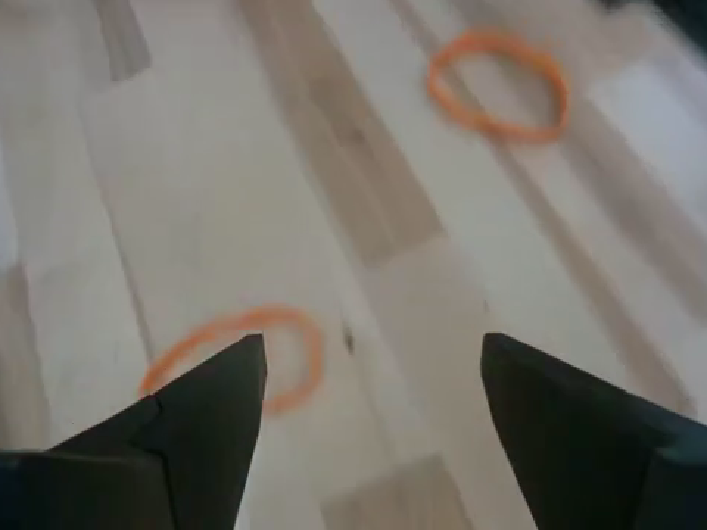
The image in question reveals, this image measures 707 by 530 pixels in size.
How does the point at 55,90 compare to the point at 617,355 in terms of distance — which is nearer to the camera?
the point at 617,355

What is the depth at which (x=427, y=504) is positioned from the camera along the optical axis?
163 millimetres

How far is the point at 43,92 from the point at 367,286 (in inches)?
8.07

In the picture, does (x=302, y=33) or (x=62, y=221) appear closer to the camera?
(x=62, y=221)

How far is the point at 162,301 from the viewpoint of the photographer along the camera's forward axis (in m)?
0.20

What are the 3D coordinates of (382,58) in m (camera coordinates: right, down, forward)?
(0.014, -0.103, 0.238)

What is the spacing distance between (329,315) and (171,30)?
186mm

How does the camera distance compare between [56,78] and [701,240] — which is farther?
[56,78]

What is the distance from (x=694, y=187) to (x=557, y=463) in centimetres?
17.4

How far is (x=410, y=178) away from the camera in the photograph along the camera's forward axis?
0.21 meters

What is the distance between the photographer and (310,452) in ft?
0.56

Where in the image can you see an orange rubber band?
[261,318]

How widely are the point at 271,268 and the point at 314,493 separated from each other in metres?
0.09

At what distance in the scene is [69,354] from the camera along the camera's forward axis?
0.19 metres

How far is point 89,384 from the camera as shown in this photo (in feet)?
0.61

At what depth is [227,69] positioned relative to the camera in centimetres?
24.2

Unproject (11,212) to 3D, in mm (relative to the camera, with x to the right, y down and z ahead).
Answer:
(-163, -25, 219)

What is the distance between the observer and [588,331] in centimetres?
18.1
